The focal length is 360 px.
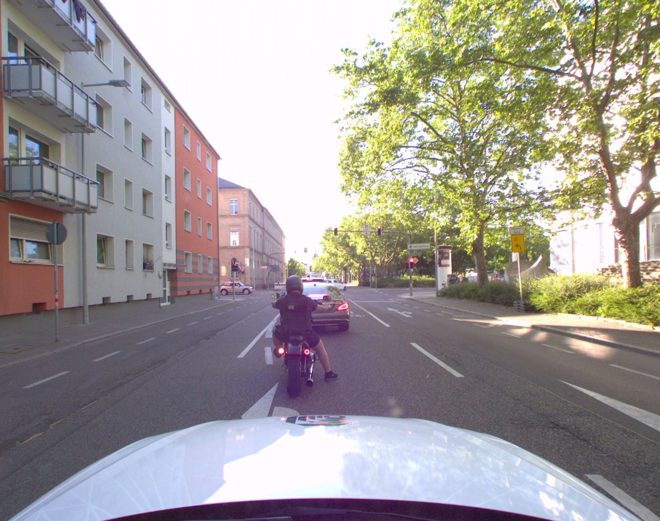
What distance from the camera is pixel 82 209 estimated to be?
11479 mm

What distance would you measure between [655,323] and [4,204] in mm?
17745

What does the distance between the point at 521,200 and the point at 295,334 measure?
2224cm

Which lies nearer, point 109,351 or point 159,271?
point 109,351

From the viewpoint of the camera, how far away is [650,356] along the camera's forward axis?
24.4 feet

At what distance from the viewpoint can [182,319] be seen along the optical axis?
15.2 metres

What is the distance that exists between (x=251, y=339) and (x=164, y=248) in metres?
13.3

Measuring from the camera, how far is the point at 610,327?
10353 millimetres

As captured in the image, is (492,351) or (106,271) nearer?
(492,351)

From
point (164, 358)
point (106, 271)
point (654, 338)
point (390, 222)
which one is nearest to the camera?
point (164, 358)

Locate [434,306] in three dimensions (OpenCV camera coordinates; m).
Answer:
(5.80, 2.58, 20.80)

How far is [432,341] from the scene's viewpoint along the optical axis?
29.0ft

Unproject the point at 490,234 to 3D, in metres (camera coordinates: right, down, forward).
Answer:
(9.60, -1.50, 22.70)

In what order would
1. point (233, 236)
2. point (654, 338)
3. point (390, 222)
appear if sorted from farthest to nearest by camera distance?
point (390, 222) → point (233, 236) → point (654, 338)

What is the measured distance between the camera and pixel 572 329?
10.3m

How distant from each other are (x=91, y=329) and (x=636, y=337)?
1536 cm

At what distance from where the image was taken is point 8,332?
9.74 meters

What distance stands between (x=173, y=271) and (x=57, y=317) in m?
10.2

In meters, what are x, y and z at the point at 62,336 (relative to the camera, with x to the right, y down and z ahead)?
(-7.77, 2.16, 10.05)

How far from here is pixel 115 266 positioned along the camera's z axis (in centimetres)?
1505

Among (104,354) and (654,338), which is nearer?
(104,354)

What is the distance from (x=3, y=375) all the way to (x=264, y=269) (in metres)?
54.5

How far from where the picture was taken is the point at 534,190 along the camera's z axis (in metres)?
21.4
